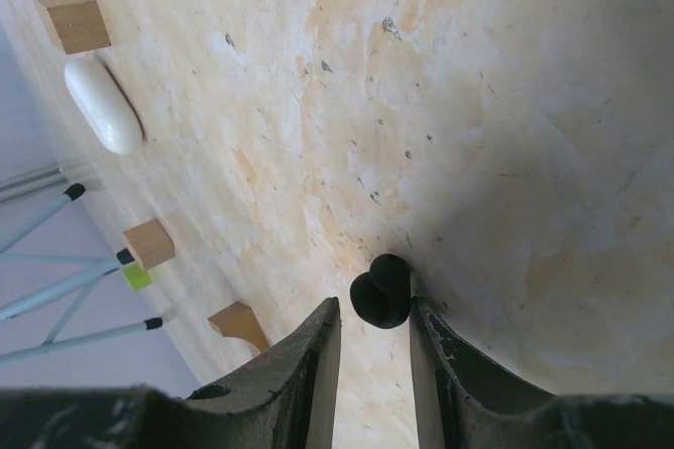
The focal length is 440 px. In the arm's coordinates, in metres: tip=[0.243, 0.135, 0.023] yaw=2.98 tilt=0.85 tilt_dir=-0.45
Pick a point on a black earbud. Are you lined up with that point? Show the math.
Black earbud: at (379, 292)
Going straight down, the gripper lands at: (376, 305)
Offset right in the image ≈ 0.000 m
Offset up in the image ≈ 0.006 m
Image right, in the arm's axes = (cos(yaw), sin(yaw)) = (cos(2.98), sin(2.98)) = (-0.987, 0.161)
Image up, in the arm's axes = (-sin(yaw), cos(yaw)) = (-0.161, -0.987)
Move = offset right × image right + offset up × image up = 0.000 × (-0.987, 0.161) + 0.006 × (-0.161, -0.987) = (-0.001, -0.006) m
New position = tip + move = (0.243, 0.135) + (-0.001, -0.006) = (0.242, 0.129) m
Length of the move = √((-0.001)² + (-0.006)²) = 0.006 m
Lined up (within 0.02 m)? 0.006 < 0.02, so yes
